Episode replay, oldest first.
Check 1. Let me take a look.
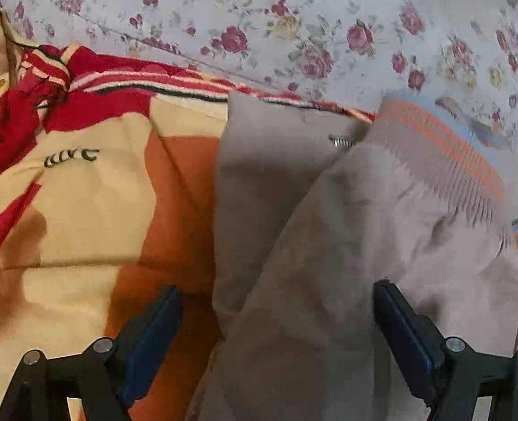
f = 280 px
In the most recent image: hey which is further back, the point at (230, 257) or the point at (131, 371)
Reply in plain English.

Given the point at (230, 257) and the point at (131, 371), the farther one from the lens is the point at (230, 257).

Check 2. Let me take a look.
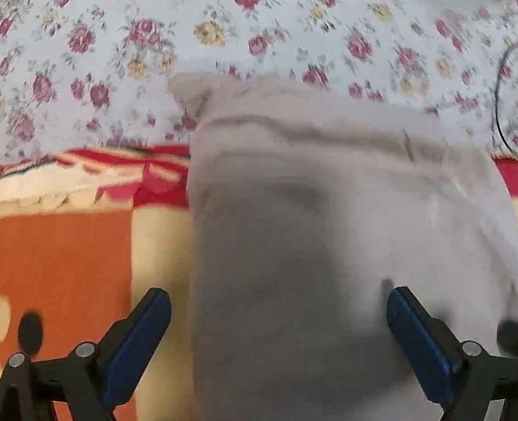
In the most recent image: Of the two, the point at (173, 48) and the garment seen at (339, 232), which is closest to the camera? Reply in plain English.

Of the point at (173, 48) and the garment seen at (339, 232), the lower depth value goes to the garment seen at (339, 232).

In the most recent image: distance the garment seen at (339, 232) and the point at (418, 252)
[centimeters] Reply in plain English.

A straight line from the garment seen at (339, 232) to the point at (418, 252) would be 4.4 cm long.

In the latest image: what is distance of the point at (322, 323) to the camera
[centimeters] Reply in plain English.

The camera is separated from the point at (322, 323) by 10.3 cm.

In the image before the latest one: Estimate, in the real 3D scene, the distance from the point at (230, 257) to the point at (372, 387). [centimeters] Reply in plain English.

The distance of the point at (230, 257) from the point at (372, 387) is about 8.3 cm.

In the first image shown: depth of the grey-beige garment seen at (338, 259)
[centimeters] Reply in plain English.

The depth of the grey-beige garment seen at (338, 259) is 11.1 cm.

